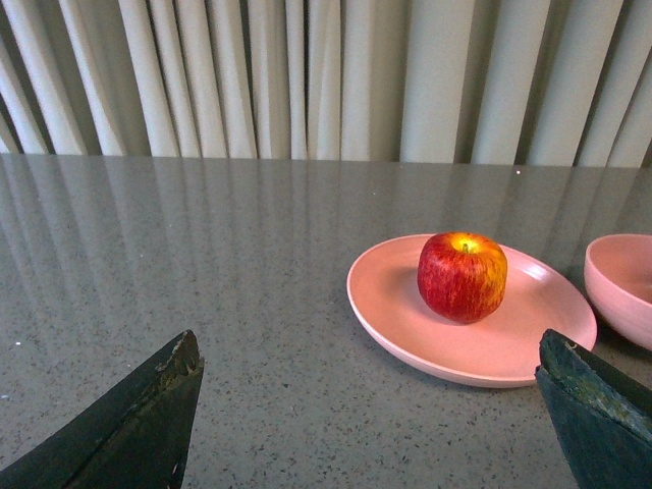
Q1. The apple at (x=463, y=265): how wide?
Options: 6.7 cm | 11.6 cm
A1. 6.7 cm

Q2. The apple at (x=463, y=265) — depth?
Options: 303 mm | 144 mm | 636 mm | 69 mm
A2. 303 mm

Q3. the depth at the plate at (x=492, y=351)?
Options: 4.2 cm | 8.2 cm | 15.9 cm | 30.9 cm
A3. 30.9 cm

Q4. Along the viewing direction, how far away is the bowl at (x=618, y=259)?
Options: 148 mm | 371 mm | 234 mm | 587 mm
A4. 371 mm

